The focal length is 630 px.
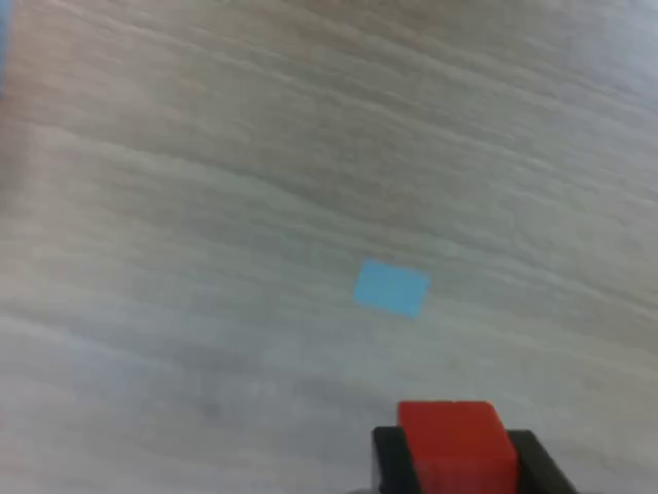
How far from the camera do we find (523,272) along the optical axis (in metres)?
0.245

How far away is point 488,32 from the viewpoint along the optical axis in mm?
212

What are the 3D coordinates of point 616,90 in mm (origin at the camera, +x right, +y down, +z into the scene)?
(100, -55, 219)

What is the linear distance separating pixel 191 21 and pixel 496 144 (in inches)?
4.45

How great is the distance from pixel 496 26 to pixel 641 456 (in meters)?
0.195

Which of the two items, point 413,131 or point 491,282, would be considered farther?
point 491,282

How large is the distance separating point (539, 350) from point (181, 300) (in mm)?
146

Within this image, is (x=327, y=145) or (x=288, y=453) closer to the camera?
(x=327, y=145)

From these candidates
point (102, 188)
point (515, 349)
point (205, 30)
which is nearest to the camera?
point (205, 30)

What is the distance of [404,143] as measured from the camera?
225 millimetres

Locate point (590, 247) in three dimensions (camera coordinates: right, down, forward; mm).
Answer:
(100, -1, 241)

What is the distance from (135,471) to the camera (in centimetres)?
27.7

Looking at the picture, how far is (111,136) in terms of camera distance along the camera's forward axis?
22.3 centimetres

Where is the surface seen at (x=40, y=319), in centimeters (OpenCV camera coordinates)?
(-11.3, 2.8, 25.0)

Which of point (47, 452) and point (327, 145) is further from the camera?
point (47, 452)

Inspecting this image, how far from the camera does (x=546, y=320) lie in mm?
253

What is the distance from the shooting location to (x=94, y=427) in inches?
10.58

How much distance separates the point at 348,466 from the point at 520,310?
0.335ft

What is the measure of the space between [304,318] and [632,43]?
0.501ft

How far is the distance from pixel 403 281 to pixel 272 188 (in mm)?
63

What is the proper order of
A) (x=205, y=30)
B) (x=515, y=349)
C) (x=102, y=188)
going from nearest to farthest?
(x=205, y=30)
(x=102, y=188)
(x=515, y=349)

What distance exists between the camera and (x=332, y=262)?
0.243 meters

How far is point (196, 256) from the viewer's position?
0.241 meters
